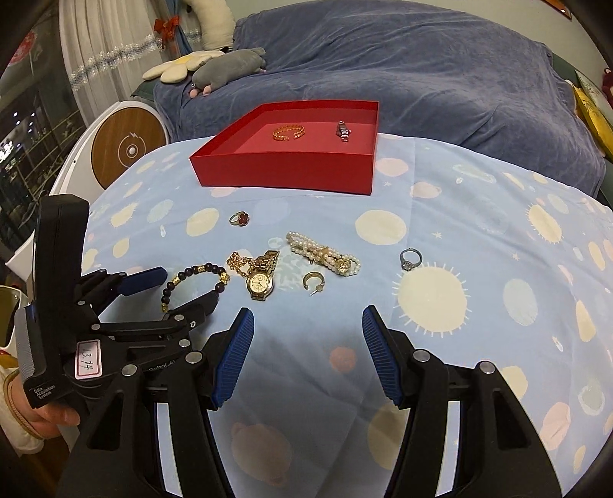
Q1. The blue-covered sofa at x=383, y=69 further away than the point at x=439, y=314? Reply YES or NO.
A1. YES

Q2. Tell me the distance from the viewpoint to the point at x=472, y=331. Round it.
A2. It's roughly 14cm from the lens.

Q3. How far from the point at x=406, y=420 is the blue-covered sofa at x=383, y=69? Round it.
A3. They're about 117cm apart.

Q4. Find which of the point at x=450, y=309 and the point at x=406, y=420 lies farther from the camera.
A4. Probably the point at x=450, y=309.

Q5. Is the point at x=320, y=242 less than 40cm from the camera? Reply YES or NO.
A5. YES

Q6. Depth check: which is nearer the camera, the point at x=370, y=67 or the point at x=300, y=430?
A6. The point at x=300, y=430 is nearer.

